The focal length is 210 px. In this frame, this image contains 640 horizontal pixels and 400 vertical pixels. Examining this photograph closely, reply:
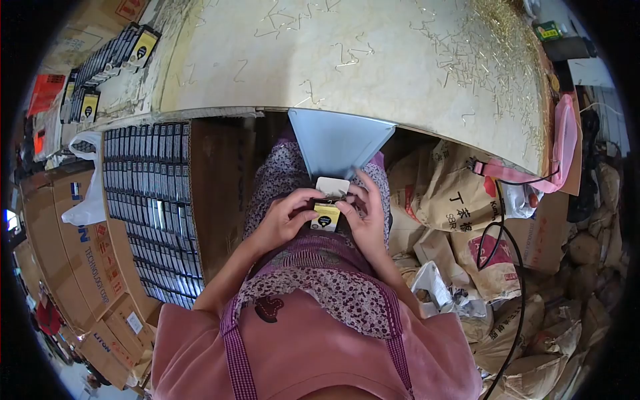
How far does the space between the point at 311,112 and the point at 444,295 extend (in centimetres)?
86.7

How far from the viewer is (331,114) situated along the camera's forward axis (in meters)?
0.253

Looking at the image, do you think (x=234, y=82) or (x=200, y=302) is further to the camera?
(x=200, y=302)

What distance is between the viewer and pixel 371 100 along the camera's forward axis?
243 millimetres

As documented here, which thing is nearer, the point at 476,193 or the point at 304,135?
the point at 304,135

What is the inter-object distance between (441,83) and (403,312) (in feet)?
1.082

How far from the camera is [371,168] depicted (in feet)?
1.634

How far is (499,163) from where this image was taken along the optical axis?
377 millimetres

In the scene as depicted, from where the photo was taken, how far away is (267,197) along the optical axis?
1.430 ft

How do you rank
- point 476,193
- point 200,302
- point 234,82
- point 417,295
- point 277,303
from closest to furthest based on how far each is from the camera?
point 277,303, point 234,82, point 200,302, point 476,193, point 417,295

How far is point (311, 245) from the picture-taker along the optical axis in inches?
13.27

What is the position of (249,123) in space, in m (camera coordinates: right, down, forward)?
(-0.348, -0.386, 0.888)

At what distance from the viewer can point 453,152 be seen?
0.522 metres

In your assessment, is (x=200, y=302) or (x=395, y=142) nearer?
(x=200, y=302)

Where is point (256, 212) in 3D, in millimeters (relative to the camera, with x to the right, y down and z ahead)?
(-140, 19, 421)

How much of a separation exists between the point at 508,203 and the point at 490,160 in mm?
126

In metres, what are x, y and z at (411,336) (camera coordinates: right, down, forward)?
(0.100, 0.147, 0.176)

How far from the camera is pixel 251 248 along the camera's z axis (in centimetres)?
31.8

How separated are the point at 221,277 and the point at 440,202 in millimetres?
637

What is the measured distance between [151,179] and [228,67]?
0.260m

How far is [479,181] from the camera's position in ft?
1.464

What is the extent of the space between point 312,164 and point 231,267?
0.223 metres

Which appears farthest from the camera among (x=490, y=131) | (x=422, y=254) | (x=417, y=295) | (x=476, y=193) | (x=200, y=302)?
(x=422, y=254)
